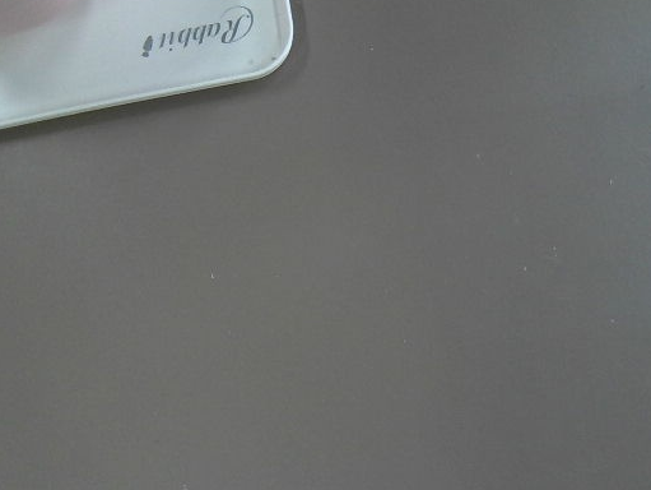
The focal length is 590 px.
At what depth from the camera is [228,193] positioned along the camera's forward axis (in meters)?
0.438

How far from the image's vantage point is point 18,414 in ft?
1.405

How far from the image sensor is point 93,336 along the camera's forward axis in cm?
43.1

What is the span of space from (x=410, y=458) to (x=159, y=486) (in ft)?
0.579

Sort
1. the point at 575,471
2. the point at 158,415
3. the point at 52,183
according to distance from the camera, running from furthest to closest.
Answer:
the point at 52,183
the point at 158,415
the point at 575,471

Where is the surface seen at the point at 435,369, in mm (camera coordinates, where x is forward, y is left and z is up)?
(407, -76, -86)

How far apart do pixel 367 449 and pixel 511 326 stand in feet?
0.432

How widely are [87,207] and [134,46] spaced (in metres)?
0.126

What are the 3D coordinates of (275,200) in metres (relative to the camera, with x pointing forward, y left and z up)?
(0.434, 0.036, 0.032)

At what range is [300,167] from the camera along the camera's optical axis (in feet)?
1.430

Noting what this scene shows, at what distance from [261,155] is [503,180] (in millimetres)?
176

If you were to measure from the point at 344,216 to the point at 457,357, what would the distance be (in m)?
0.128

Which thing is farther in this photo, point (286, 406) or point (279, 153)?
point (279, 153)

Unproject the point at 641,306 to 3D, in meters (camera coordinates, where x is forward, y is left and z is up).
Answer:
(0.401, -0.218, -0.043)

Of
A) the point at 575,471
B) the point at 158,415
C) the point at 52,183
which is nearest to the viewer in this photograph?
the point at 575,471

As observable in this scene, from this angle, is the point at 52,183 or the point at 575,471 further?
the point at 52,183

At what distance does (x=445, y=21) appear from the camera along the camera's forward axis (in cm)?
44.3

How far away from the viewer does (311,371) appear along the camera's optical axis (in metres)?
0.414

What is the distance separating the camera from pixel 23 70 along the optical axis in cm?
46.0

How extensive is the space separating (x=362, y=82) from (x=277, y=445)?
26.8cm

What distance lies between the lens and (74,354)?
1.413 feet

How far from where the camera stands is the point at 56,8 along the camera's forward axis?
453 mm
